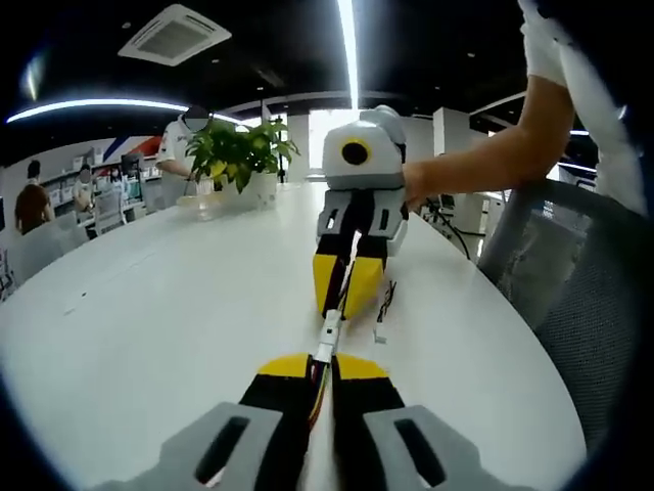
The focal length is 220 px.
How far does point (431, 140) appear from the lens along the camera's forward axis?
4.748 m

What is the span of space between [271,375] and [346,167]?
0.588 ft

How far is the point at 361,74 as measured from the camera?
10.296 ft

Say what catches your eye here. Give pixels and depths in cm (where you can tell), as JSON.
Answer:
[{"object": "potted plant", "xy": [240, 153], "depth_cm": 56.9}, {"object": "large white oval table", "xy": [153, 317], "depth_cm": 16.7}, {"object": "grey mesh chair", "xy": [584, 297]}]

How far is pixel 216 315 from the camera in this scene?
0.603 feet

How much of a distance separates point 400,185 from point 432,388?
177 millimetres

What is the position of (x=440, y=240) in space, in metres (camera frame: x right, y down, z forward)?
(0.229, -0.027, 0.380)

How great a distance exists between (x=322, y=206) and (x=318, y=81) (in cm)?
479.1

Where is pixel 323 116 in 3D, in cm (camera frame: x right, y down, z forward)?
(-2.4, -372.8, 495.4)

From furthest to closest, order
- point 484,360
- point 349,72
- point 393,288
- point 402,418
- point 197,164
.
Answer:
point 349,72
point 197,164
point 393,288
point 484,360
point 402,418

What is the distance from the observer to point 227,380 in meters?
0.119

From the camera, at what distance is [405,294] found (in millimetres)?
218

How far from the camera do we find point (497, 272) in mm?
242

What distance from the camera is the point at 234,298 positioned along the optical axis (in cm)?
21.3

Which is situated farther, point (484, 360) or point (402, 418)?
point (484, 360)

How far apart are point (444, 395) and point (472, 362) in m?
0.042

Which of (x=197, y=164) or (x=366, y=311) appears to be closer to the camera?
(x=366, y=311)

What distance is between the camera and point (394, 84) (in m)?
3.360
